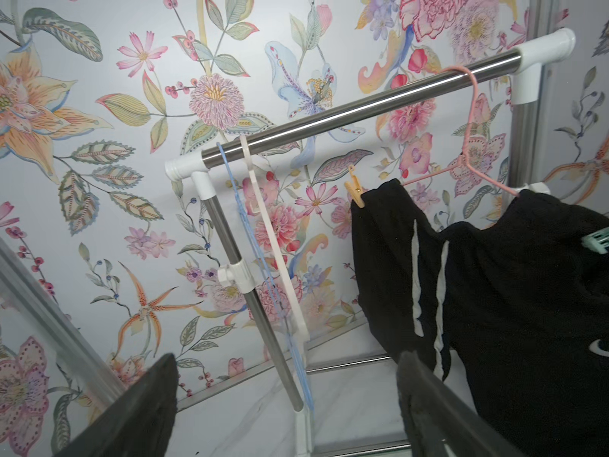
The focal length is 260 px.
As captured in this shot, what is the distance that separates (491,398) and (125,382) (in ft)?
2.569

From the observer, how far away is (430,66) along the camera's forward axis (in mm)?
587

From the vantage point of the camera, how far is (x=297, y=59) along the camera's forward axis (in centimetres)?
49.8

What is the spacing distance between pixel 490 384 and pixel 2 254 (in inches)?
34.01

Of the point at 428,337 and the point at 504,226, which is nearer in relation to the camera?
the point at 504,226

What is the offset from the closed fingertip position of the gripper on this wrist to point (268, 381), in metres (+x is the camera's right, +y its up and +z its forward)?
(-0.090, -0.318, 0.566)

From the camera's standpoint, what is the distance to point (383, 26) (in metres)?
0.526

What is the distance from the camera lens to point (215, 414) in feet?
2.038

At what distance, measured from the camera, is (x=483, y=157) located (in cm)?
72.1

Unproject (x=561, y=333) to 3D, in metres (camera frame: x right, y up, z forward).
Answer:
(0.283, -0.109, 0.306)

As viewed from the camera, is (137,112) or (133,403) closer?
(133,403)

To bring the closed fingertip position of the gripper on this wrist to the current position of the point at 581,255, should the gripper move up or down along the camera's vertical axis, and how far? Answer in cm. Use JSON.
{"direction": "up", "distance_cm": 2.3}

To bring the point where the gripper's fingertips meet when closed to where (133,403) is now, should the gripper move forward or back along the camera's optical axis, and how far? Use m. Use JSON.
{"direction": "back", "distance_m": 0.027}

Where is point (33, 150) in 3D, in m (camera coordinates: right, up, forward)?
(-0.470, 0.126, 0.410)

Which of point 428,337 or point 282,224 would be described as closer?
point 428,337

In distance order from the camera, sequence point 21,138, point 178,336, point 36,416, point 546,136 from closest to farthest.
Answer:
point 21,138
point 36,416
point 178,336
point 546,136

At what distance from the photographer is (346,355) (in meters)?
0.672

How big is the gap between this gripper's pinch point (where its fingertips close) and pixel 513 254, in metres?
0.334

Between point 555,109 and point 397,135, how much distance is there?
15.29 inches

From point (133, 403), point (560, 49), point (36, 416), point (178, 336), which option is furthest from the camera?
point (178, 336)

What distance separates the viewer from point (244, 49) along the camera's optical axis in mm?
463

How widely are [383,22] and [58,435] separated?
39.06 inches

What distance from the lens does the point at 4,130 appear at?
388 millimetres

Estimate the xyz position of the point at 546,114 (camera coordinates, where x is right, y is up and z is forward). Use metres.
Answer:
(0.597, 0.266, 0.670)

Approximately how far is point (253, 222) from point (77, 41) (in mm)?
419

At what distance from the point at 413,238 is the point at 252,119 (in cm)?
36.6

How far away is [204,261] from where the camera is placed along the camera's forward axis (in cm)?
58.3
